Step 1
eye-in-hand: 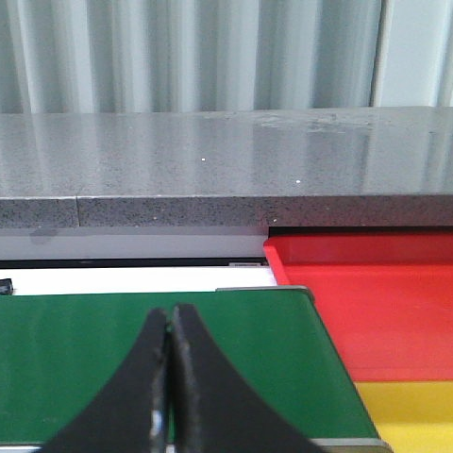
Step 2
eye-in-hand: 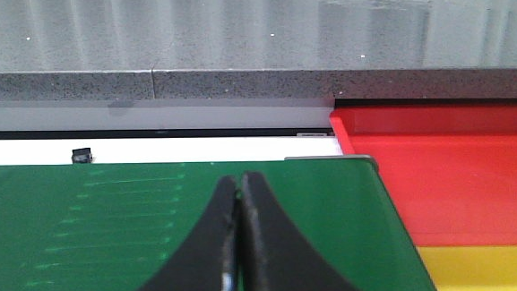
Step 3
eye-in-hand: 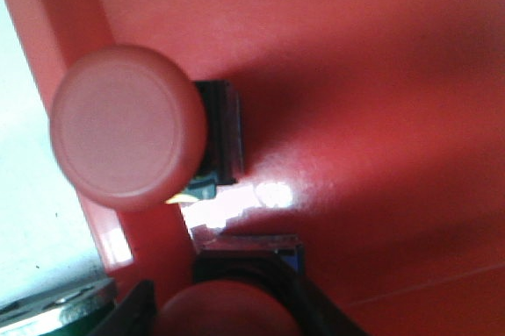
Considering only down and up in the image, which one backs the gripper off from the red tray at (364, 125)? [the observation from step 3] Down.
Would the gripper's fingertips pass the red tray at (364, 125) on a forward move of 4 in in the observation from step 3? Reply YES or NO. YES.
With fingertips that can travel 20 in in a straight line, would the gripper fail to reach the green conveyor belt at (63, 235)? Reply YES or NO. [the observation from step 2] NO.
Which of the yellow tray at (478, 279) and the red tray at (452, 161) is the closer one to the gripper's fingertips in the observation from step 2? The yellow tray.
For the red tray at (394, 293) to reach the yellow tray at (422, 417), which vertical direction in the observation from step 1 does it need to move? Down.
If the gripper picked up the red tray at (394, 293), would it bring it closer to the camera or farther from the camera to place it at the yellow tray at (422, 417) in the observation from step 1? Closer.
